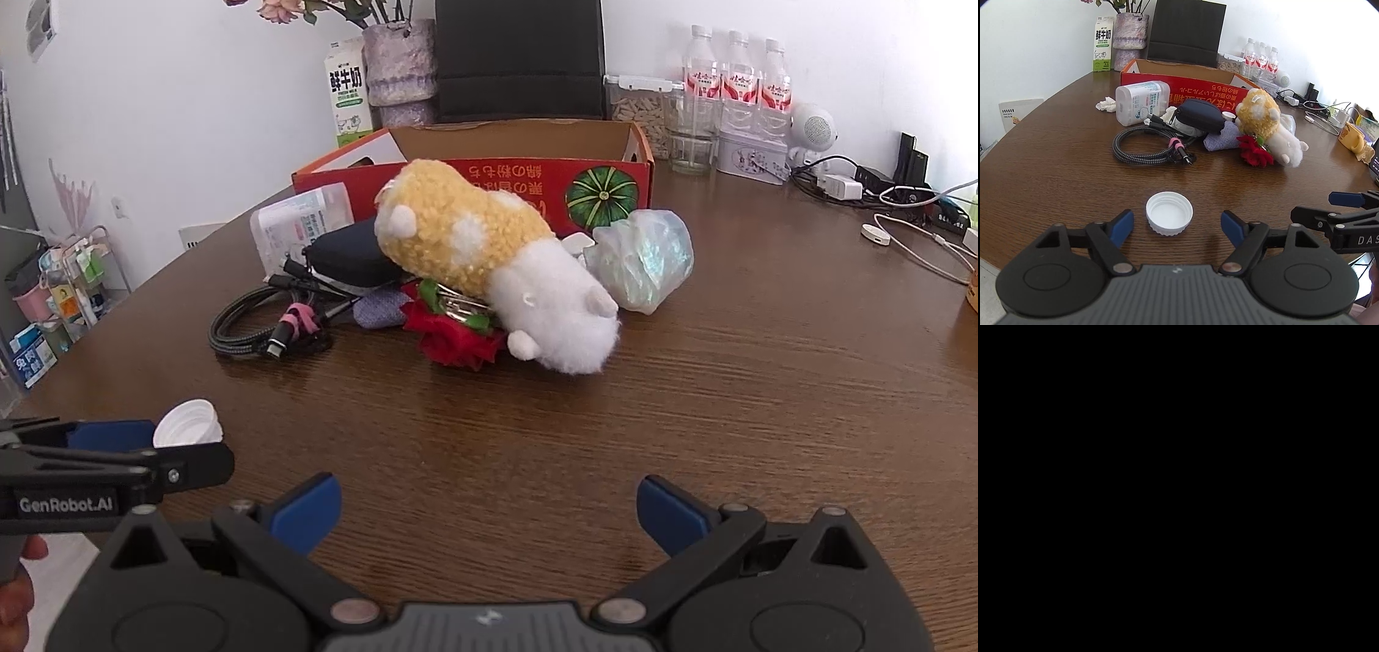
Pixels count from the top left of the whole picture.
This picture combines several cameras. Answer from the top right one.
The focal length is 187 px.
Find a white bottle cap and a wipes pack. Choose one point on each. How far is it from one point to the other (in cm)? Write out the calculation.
White bottle cap: at (1168, 213), depth ~ 16.3 cm
Wipes pack: at (1140, 101), depth ~ 27.2 cm
Difference in the image plane ~ 15.1 cm
Depth difference = 27.2 - 16.3 = 10.9 cm
Distance = sqrt(difference in the image plane**2 + depth difference**2) = sqrt(15.1**2 + 10.9**2) = 18.6 cm
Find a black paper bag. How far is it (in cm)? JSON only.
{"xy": [1187, 32], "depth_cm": 54.6}
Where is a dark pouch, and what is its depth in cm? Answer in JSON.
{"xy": [1198, 115], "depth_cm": 23.9}
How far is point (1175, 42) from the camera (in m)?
0.570
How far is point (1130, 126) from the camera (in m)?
0.295
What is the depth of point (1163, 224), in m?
0.154
